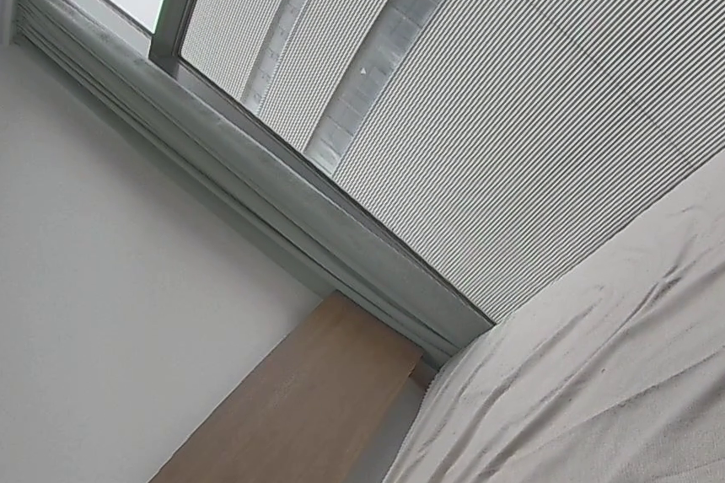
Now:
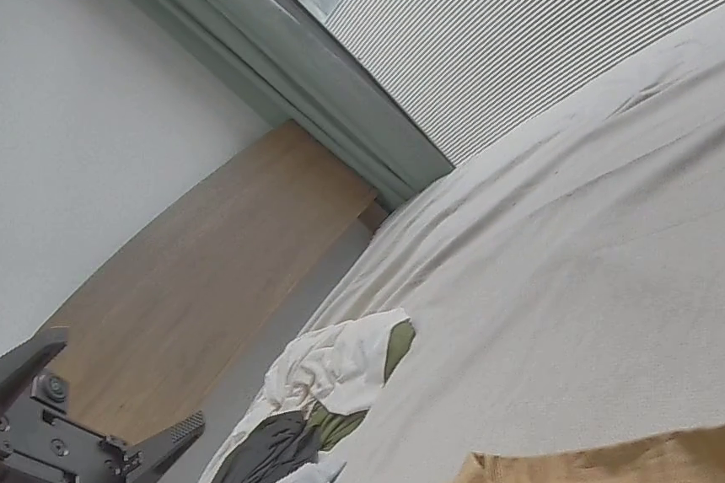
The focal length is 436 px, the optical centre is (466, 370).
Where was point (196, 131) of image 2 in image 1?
[253, 312]
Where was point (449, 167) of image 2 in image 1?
[485, 323]
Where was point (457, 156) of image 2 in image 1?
[489, 310]
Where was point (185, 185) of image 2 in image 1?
[247, 363]
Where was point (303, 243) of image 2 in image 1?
[362, 410]
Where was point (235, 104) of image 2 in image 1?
[283, 279]
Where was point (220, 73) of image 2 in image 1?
[267, 251]
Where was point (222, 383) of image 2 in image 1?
out of view
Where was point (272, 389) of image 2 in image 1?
out of view
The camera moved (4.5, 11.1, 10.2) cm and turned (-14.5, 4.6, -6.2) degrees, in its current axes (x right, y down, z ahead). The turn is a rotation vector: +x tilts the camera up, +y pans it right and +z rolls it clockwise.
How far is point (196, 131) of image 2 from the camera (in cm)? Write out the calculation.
Same point in image 1: (253, 312)
Lens distortion: too large to triangulate
Estimated depth ≈ 107.7 cm
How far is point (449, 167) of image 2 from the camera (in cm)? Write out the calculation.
Same point in image 1: (485, 323)
Lens distortion: too large to triangulate
Estimated depth ≈ 125.3 cm
